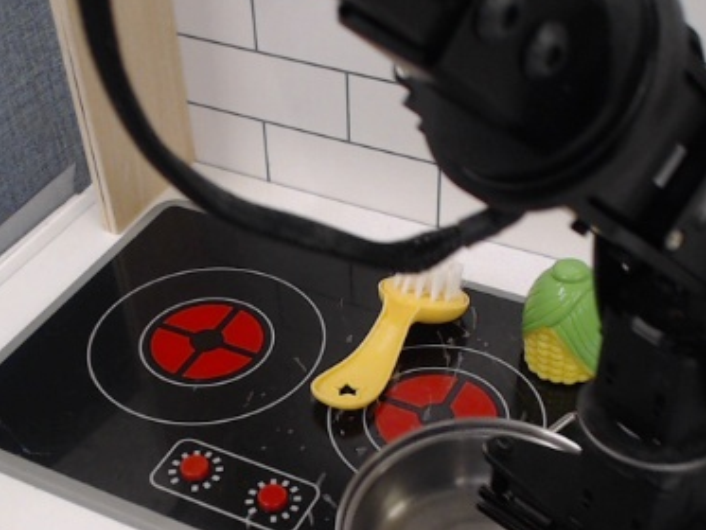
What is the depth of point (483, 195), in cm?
20.1
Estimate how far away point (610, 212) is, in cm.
21.8
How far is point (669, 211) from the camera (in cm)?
22.7
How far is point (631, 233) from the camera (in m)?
0.222
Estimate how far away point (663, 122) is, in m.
0.185
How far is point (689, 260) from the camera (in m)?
0.232
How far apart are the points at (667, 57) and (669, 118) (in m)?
0.011
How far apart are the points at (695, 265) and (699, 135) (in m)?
0.028
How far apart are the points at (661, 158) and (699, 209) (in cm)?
1.5
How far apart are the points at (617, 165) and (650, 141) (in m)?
0.006
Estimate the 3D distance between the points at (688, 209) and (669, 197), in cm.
0.5
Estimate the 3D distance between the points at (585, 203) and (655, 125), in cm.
1.7
